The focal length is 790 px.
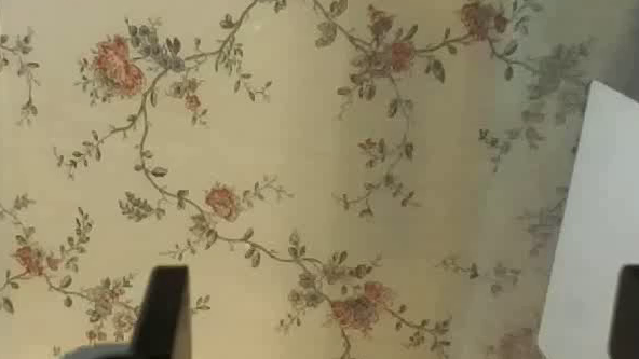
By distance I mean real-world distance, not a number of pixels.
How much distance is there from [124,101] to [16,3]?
0.086m

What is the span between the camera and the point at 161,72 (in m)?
0.484

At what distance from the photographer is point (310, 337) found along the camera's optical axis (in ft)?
1.809

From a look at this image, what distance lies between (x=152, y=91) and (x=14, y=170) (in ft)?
0.346

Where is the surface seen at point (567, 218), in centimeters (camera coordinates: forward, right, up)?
(42.3, 12.8, -2.0)

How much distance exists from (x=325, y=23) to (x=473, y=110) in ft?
0.353

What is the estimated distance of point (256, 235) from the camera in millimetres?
525

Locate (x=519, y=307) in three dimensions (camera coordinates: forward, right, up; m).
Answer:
(0.541, 0.133, -0.086)

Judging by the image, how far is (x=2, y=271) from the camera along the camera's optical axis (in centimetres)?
51.7

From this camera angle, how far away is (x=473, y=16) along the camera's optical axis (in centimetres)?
48.5

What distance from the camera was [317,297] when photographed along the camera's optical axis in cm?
54.2

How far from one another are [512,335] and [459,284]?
0.052 meters

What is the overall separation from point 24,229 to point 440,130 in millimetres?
278

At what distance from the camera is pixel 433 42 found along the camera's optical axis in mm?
490

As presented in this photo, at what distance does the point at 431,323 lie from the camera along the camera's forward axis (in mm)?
552

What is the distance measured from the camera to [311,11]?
0.478 meters

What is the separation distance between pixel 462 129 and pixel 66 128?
0.820 ft

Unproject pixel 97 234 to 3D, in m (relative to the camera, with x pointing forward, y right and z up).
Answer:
(0.514, -0.147, -0.037)
